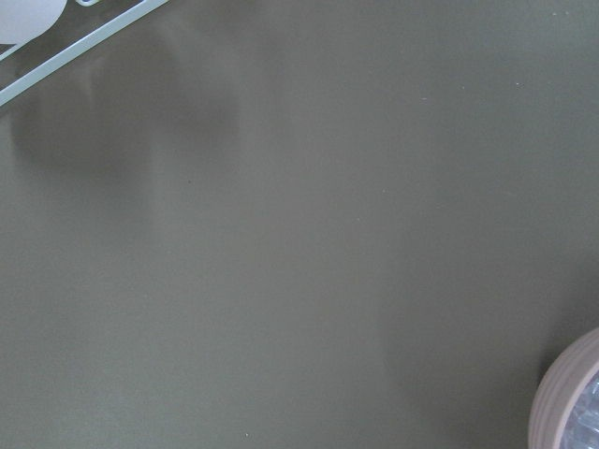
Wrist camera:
the depth at point (232, 280)? No need to be exact. Tell me briefly.
Somewhere near 14 in.

How far does the camera sit from point (510, 160)? No need to be exact. Tell me briefly.
It's roughly 13 in from the lens.

Does point (584, 399) lie beyond 27 in of the camera?
no

Find the distance between point (287, 200) and the camera. No need to be exact. Tell me briefly.
It's 14 in away.

Can you tell how far point (518, 297) is from the camera? No need to be exact. Tell me briefly.
Its depth is about 13 in.

Taking depth into account, what's the distance between point (287, 200) and point (510, 160)? No need to be exact. Tell me briefly.
Best guess: 7 in.

From the camera, how far is point (315, 320)? No need to be exact. Tell me briefly.
Roughly 13 in.

Estimate how far from the lens point (545, 182) is. No need to be exact. Tell me briefly.
13 in from the camera.

